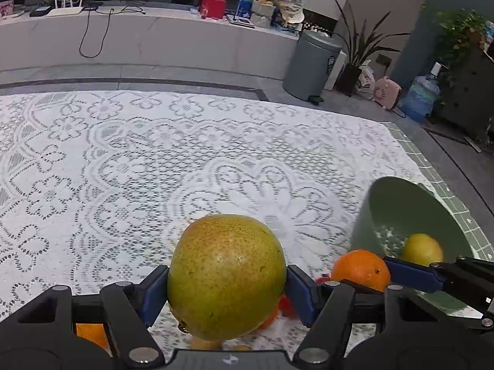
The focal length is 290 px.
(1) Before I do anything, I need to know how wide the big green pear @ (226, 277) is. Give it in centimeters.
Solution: About 6.0 centimeters
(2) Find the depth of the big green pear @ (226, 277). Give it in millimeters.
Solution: About 118 millimeters
